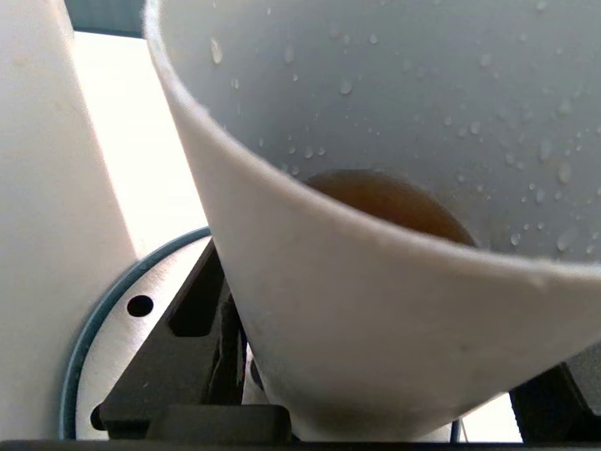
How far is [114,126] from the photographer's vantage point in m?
0.27

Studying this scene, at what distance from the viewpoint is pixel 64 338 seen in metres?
0.13

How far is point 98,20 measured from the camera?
33.4 cm

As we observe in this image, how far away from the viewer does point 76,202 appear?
12.5 centimetres

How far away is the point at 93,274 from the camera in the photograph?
0.14 meters

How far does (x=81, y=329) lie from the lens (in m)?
0.13

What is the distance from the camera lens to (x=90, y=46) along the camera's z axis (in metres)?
0.32

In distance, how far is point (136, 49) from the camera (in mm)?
321
